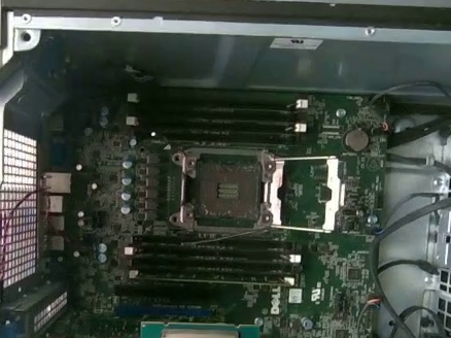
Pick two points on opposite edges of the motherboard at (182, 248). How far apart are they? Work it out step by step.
Physical size ≈ 28.2 cm
Edge pixels: (65, 244), (368, 255)
Size in the image = sqrt((368 - 65)^2 + (255 - 244)^2) = 303 px
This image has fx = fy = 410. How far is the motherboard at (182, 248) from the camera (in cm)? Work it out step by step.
Depth = focal length * physical size / size in the image = 410 * 28.2 / 303 = 38.2 cm
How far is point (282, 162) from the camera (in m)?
0.358
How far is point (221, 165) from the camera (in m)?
0.373
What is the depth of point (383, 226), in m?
0.387
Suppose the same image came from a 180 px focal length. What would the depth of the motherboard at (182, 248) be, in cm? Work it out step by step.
Depth = focal length * physical size / size in the image = 180 * 28.2 / 303 = 16.8 cm
